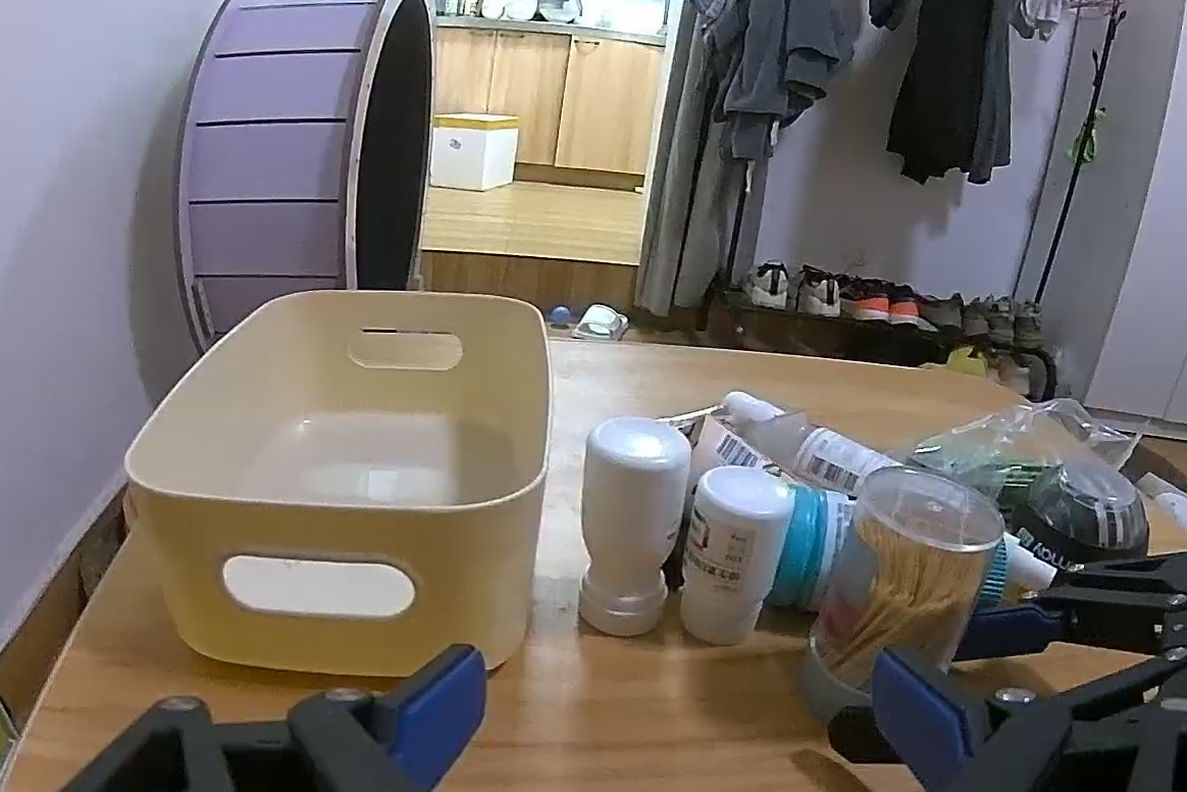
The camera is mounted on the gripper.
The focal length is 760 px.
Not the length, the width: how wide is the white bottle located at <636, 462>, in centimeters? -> 3.2
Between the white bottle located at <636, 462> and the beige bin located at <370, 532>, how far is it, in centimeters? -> 8.4
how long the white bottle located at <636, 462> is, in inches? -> 3.0
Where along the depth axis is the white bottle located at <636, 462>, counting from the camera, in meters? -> 0.235
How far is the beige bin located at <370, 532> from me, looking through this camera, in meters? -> 0.194
